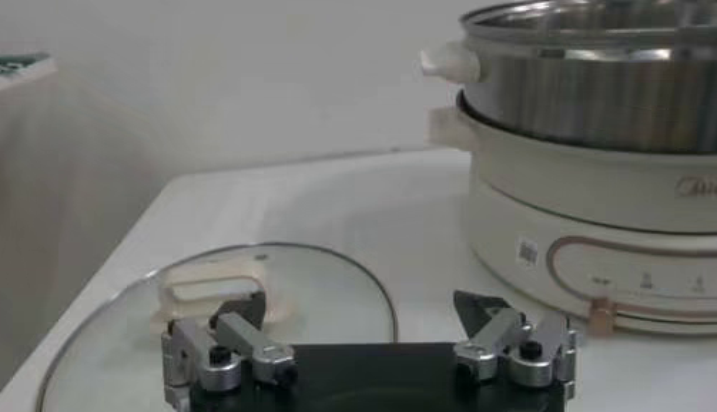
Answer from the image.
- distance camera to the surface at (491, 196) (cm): 39.2
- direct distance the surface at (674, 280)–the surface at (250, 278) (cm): 29.5
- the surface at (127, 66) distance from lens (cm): 67.0
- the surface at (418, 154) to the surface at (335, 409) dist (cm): 61.2
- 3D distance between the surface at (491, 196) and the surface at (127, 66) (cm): 56.7
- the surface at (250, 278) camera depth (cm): 35.9
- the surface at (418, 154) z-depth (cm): 72.5
